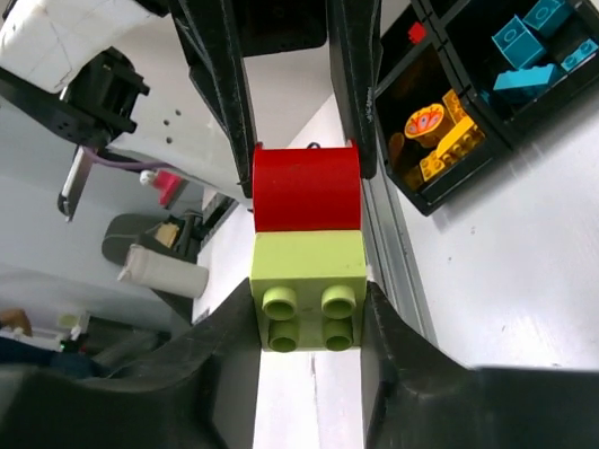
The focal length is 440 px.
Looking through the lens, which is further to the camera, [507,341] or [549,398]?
[507,341]

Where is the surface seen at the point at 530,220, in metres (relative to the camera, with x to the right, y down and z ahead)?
(0.224, -0.004, 0.412)

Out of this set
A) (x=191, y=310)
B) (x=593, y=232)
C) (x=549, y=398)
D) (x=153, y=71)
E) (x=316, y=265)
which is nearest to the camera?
(x=549, y=398)

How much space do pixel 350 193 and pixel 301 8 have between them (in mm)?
95

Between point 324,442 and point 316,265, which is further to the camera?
point 324,442

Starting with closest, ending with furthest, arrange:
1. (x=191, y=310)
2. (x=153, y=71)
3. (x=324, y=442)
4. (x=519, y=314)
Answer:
(x=519, y=314) → (x=324, y=442) → (x=153, y=71) → (x=191, y=310)

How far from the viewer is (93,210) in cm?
292.7

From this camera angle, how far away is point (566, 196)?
0.390 metres

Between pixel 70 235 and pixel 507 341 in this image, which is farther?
pixel 70 235

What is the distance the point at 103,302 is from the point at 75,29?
2.798m

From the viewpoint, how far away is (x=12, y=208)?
105.06 inches

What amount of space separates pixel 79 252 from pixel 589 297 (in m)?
2.917

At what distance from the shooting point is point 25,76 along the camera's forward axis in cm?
39.4

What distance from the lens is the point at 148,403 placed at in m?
0.054

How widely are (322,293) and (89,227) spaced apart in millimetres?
3064

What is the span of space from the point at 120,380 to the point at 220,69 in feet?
0.326

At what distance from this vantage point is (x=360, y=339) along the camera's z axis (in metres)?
0.134

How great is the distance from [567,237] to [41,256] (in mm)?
2878

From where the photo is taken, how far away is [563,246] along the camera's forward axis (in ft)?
1.234

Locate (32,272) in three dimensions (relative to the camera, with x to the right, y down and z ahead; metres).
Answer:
(-1.513, 0.273, 2.595)

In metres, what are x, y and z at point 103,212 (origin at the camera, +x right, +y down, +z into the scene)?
(-1.273, -0.076, 2.964)

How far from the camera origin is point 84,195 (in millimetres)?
2915

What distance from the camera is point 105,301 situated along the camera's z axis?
285.1 cm
